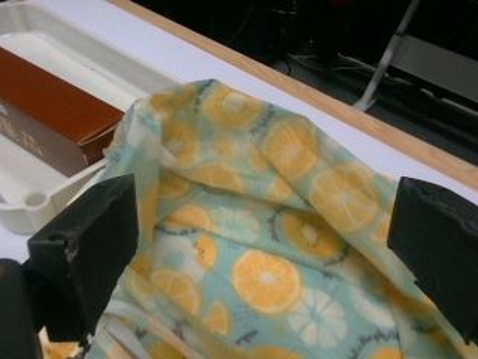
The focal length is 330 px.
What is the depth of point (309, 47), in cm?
206.2
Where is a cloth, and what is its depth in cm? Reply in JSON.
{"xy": [265, 275], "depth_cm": 24.0}
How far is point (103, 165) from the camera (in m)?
0.241
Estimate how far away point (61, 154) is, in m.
0.251
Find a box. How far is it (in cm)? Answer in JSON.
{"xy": [59, 123], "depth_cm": 23.9}
